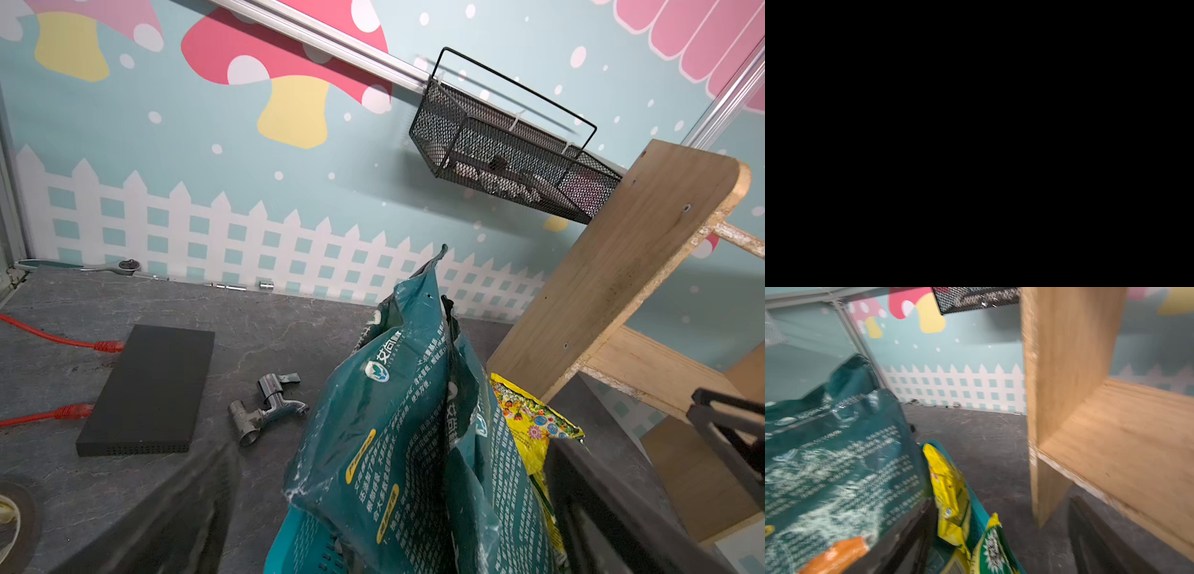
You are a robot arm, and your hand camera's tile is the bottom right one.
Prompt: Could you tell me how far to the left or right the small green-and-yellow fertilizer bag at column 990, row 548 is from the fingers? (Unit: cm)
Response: About 1.1 cm to the left, I think.

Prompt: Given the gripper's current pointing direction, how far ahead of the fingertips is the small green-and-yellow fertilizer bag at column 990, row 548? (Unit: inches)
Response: That'd be 1.9 in.

